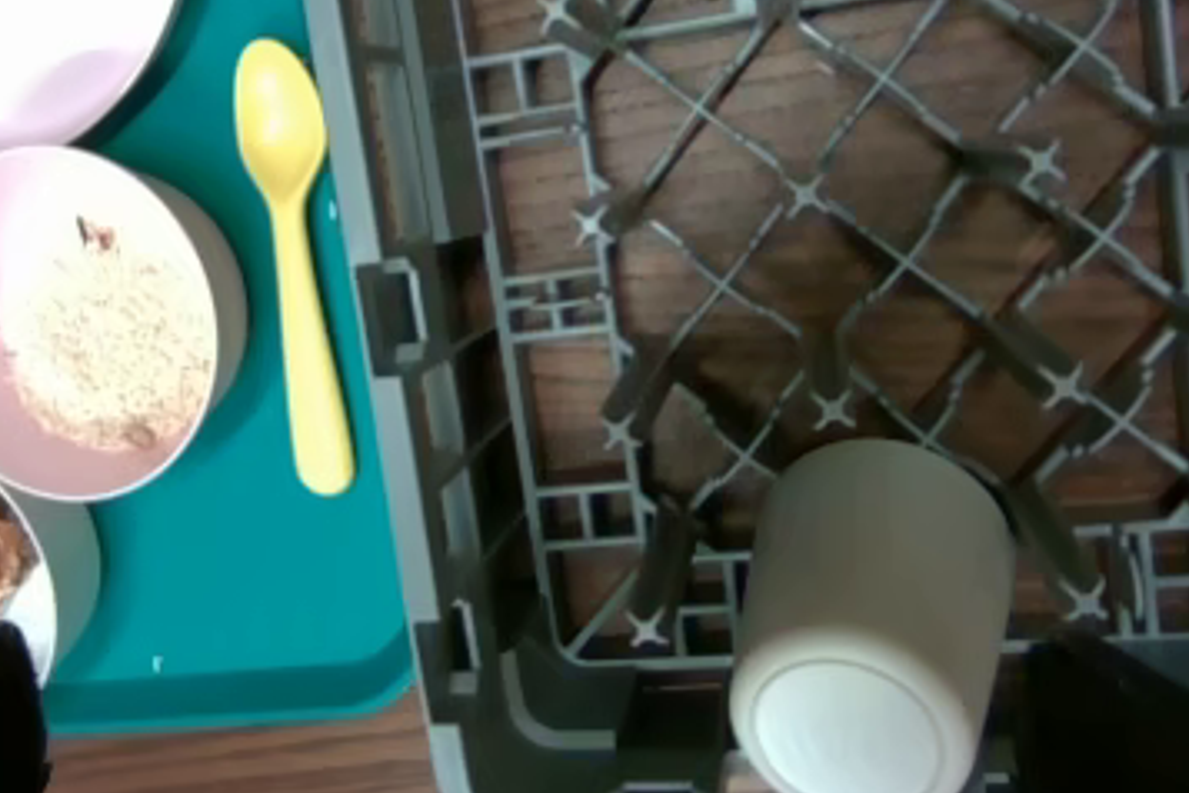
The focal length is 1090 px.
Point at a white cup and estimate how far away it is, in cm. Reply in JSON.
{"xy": [880, 558], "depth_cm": 26.9}
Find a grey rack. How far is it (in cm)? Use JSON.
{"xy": [960, 58], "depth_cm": 32.0}
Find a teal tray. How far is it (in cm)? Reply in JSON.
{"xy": [244, 631], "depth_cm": 41.3}
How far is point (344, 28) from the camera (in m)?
0.27
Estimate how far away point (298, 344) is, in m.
0.38
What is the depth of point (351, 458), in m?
0.39
